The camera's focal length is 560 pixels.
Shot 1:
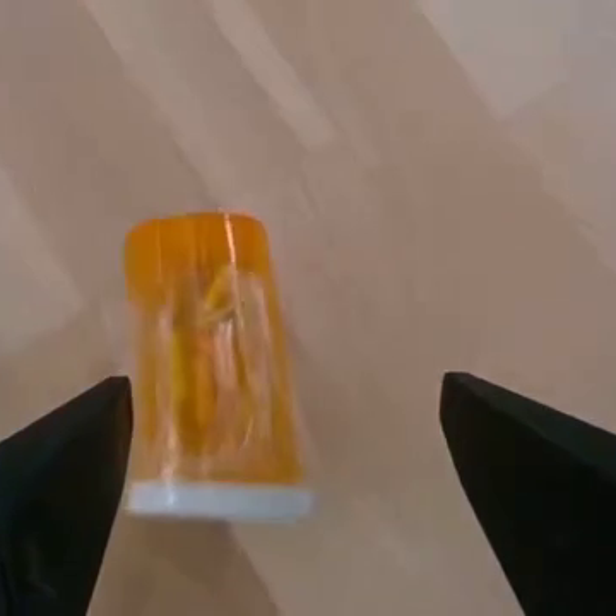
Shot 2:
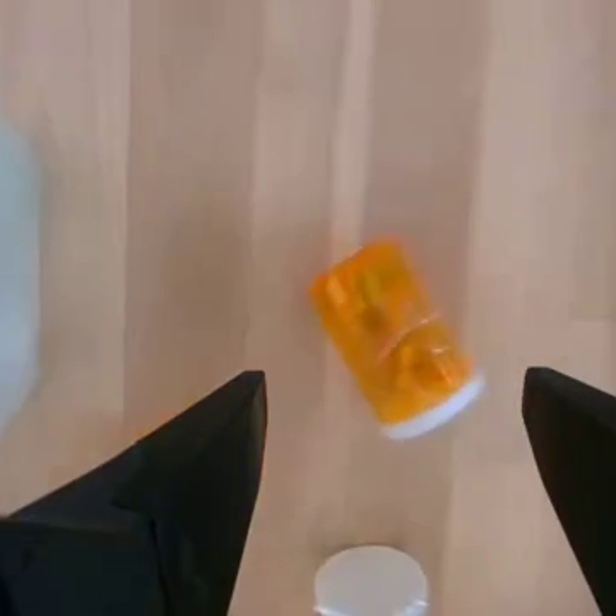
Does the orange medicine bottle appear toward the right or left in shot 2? right
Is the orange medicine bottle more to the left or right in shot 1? left
